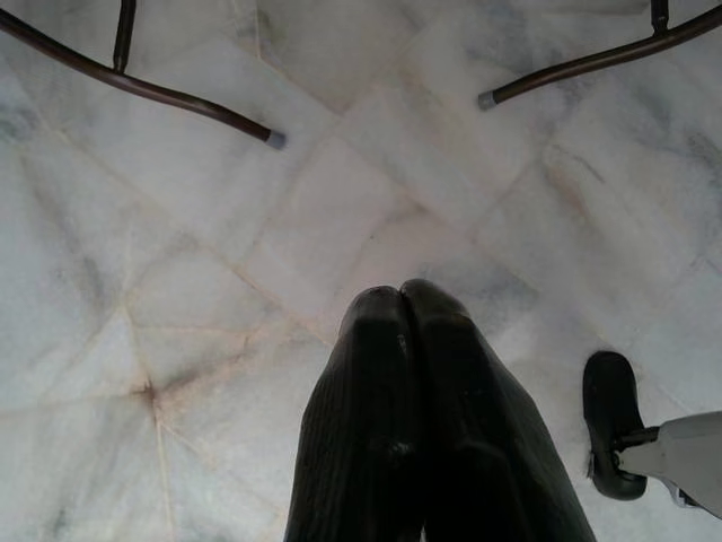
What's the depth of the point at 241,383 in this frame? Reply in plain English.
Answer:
The depth of the point at 241,383 is 675mm.
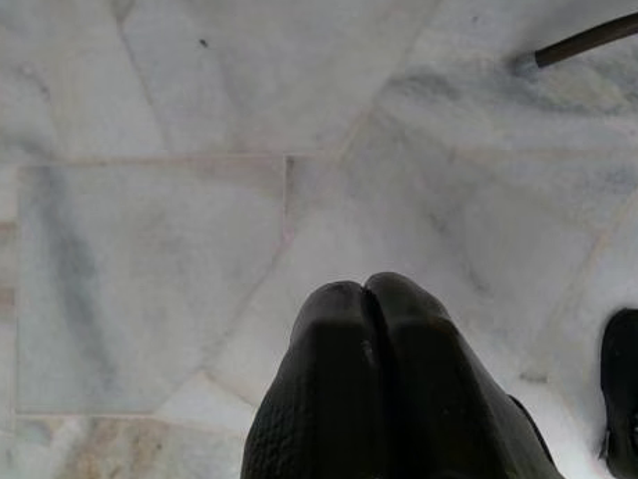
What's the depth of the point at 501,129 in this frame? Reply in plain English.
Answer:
The depth of the point at 501,129 is 693mm.
